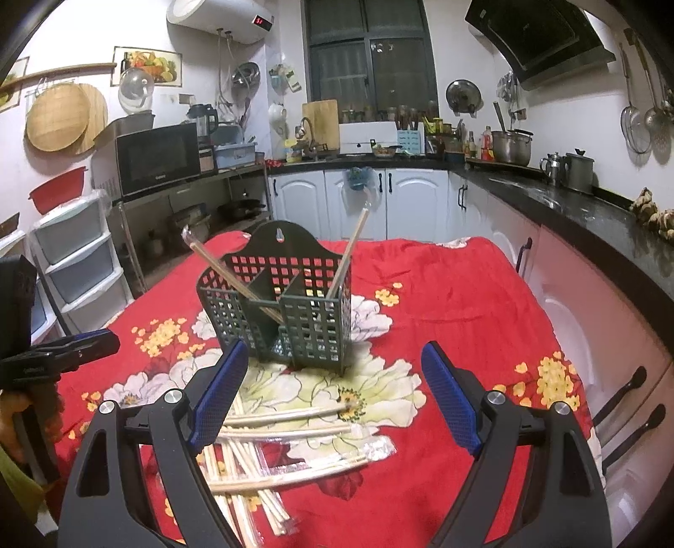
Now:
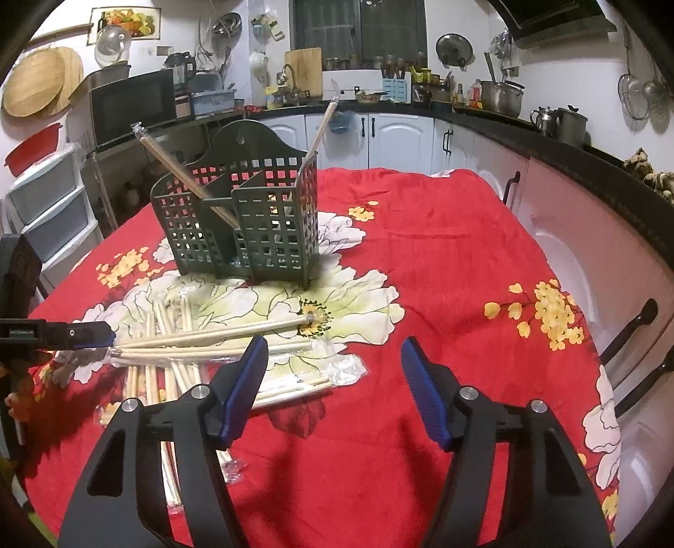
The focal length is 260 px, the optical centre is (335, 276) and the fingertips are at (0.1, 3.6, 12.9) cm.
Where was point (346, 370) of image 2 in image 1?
[379, 449]
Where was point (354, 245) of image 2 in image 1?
[382, 333]
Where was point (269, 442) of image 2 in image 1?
[319, 504]
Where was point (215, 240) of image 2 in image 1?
[260, 331]
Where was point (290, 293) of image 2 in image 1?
[329, 381]
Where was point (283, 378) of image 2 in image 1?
[329, 456]
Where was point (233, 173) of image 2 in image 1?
[273, 267]
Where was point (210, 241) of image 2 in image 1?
[255, 332]
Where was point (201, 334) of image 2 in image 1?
[254, 417]
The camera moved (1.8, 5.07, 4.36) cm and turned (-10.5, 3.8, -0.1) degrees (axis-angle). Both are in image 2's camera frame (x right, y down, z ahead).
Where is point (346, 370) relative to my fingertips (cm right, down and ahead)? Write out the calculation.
In image 1: (379, 449)
Lens distortion: too large to triangulate
Estimated depth ~ 18.3 cm
Right of the camera ~ 0.8 cm
Down from the camera ~ 6.9 cm
Offset = (right, down, depth) - fingertips = (0.8, 6.9, 18.3) - (0.1, 3.6, 12.9) = (0.7, 3.3, 5.4) cm
Between the fingers? no
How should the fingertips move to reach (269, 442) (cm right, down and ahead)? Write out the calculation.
In image 1: (319, 504)
Lens distortion: too large to triangulate
Estimated depth ~ 13.9 cm
Right of the camera ~ -4.3 cm
Down from the camera ~ 10.7 cm
Offset = (right, down, depth) - fingertips = (-4.3, 10.7, 13.9) - (0.1, 3.6, 12.9) = (-4.4, 7.1, 1.0) cm
Between the fingers? no
